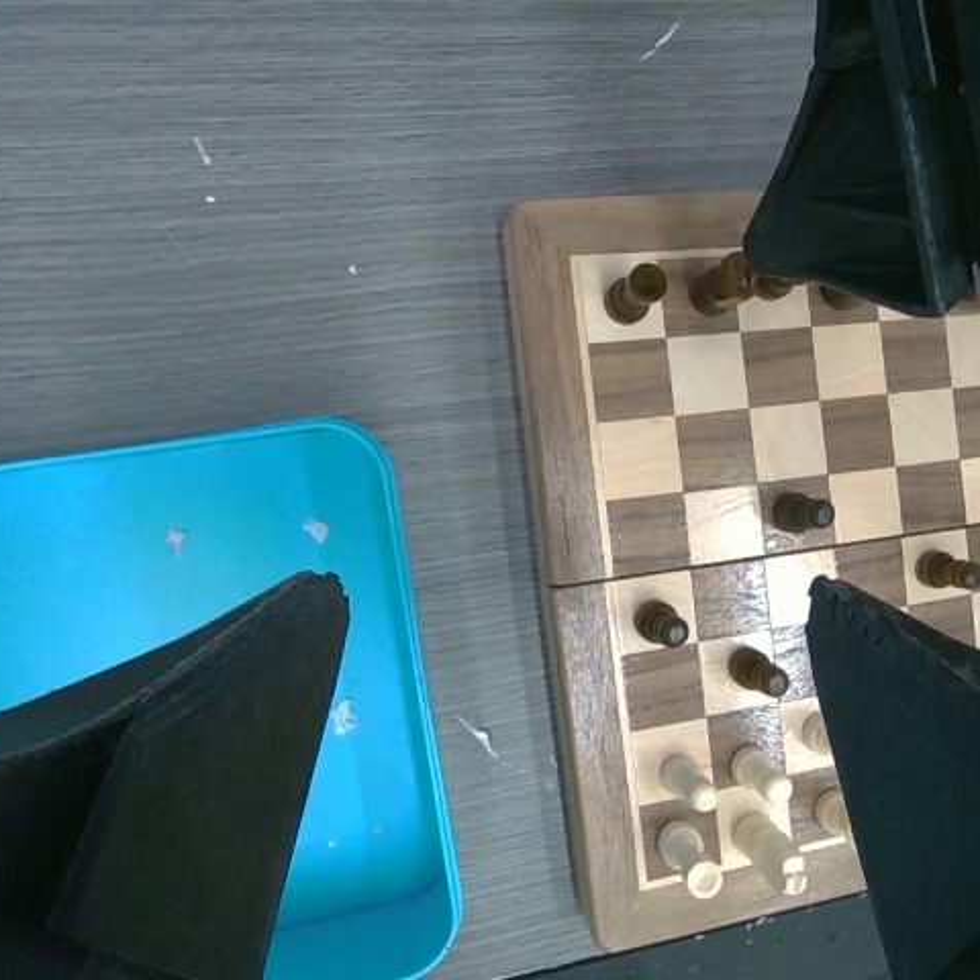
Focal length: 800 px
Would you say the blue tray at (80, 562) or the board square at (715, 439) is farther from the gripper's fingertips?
the blue tray
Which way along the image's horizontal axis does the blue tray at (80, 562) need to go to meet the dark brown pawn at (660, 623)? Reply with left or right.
right
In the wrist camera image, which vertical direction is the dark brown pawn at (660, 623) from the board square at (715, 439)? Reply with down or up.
down
